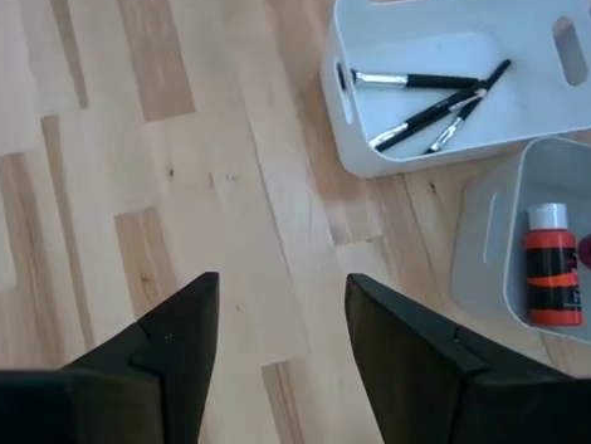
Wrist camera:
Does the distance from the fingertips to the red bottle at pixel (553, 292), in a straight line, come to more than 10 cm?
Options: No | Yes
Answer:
Yes
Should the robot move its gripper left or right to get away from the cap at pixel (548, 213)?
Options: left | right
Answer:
left
